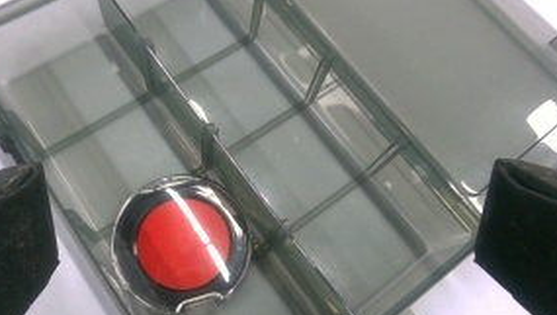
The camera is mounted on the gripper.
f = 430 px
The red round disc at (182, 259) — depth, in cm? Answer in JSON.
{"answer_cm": 17.7}
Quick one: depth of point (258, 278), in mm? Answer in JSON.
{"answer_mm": 187}
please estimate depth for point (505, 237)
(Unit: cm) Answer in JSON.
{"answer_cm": 8.0}
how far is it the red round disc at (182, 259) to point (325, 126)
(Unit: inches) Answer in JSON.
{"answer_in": 3.9}
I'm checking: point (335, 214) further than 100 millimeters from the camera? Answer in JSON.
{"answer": true}
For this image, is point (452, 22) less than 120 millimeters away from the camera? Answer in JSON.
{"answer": false}
